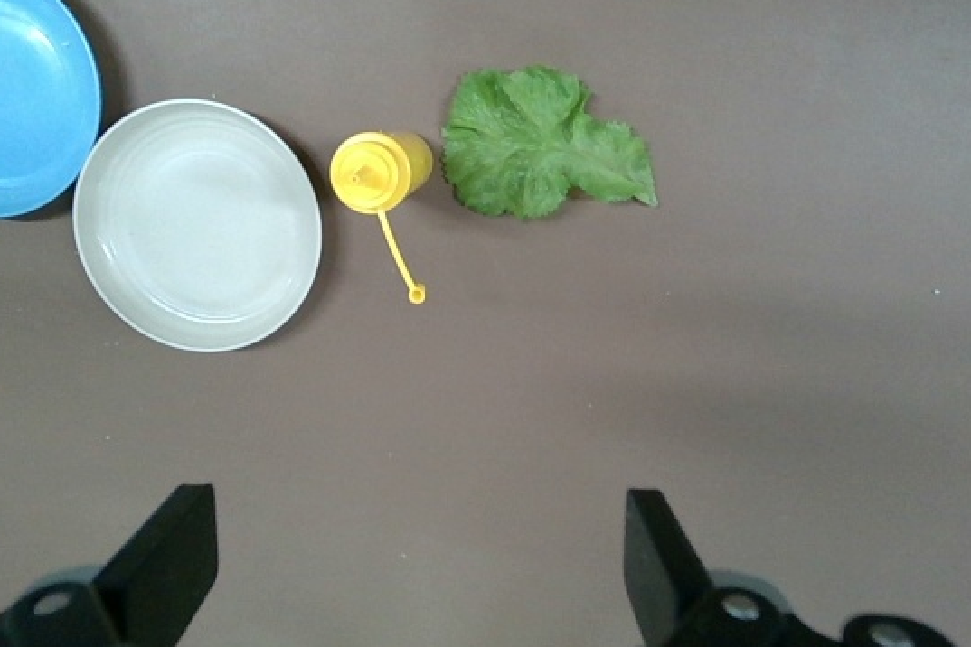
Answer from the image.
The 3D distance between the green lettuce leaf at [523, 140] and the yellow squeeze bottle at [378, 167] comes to 16.1 centimetres.
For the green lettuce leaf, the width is 14.4 centimetres.
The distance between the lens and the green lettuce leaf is 51.9 centimetres.
